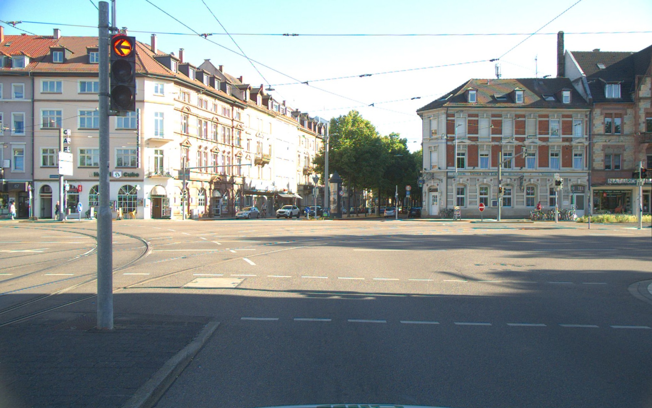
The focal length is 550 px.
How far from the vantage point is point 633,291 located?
9862mm

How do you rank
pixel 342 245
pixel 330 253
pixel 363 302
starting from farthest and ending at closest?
pixel 342 245 > pixel 330 253 > pixel 363 302

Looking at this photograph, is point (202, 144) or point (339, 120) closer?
point (202, 144)

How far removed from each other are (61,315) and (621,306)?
315 inches

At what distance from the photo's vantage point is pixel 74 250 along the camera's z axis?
51.9 feet

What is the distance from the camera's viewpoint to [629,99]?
58236 millimetres

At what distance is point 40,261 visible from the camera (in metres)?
12.9

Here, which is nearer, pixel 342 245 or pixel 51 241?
pixel 342 245

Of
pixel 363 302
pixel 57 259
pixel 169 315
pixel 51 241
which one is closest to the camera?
pixel 169 315

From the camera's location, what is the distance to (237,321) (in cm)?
699

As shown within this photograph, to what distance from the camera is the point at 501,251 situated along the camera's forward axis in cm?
1691

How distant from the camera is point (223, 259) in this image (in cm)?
1380

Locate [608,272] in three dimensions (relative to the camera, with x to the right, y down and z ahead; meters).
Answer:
(6.20, 1.53, 12.26)

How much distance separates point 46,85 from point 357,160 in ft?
119

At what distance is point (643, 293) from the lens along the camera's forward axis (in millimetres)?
9670

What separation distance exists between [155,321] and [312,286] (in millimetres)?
3474

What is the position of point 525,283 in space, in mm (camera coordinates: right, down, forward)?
(3711, 1510, 10474)

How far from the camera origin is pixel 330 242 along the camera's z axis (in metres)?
19.1

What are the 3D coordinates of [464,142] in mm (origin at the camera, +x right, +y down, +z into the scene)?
(14021, -5775, 57658)

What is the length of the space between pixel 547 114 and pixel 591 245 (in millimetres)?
42740

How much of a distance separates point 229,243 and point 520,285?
35.2 ft

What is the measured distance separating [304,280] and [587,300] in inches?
190
